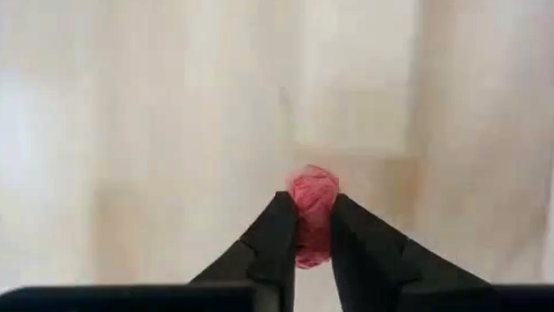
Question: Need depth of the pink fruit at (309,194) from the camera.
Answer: Roughly 10.3 cm.

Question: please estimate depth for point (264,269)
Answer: It's 6.4 cm away.

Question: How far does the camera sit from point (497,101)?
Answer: Approximately 13.0 cm.

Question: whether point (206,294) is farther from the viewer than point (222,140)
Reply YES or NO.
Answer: NO

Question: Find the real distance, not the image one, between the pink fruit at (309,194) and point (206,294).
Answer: Around 7.0 cm, point to point.

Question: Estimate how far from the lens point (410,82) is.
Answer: Close to 13.5 cm.

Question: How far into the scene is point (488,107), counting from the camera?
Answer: About 13.1 cm from the camera.

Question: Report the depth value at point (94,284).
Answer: I'd say 17.2 cm.

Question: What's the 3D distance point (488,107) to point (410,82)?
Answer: They're about 2.9 cm apart.

